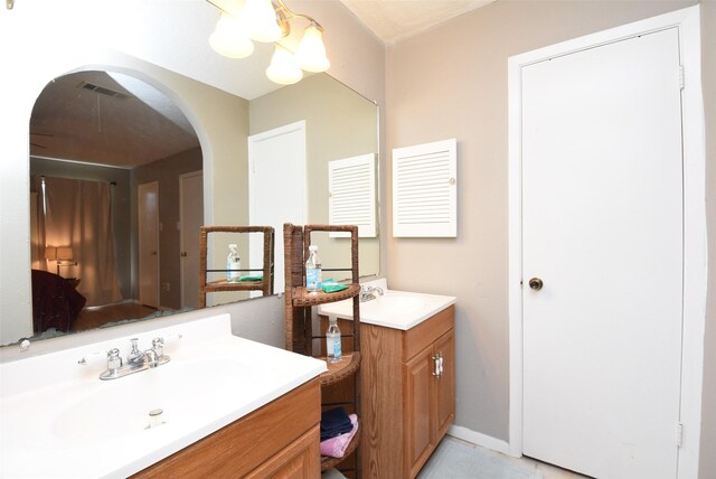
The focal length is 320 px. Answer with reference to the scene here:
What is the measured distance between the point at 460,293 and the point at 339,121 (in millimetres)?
1213

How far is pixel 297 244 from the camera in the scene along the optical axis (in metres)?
1.29

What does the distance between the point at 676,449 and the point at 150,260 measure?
2.27 meters

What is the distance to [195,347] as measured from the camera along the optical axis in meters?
1.09

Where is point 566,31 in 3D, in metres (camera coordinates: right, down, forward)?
(1.02, -1.02, 1.57)

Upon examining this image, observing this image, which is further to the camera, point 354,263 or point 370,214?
point 370,214

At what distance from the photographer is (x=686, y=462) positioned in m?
1.37

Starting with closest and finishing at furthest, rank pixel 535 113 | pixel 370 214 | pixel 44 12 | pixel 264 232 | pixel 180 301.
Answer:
pixel 44 12
pixel 180 301
pixel 264 232
pixel 535 113
pixel 370 214

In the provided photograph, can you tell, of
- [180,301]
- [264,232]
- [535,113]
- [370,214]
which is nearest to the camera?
[180,301]

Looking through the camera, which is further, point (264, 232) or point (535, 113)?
point (535, 113)

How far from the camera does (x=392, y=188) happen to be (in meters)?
2.12

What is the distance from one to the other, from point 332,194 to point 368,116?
61cm

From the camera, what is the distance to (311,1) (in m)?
1.59

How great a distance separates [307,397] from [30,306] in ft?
2.47

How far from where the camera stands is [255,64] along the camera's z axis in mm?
1354

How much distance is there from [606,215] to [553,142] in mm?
430

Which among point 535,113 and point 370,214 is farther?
point 370,214

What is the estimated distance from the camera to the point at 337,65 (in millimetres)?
1761

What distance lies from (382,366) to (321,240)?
27.8 inches

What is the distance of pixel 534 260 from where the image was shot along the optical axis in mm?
1673

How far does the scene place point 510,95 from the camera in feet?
5.58

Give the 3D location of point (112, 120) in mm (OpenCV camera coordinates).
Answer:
(-745, -362, 976)

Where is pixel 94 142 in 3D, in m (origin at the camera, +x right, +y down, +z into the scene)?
(-0.78, -0.29, 0.95)
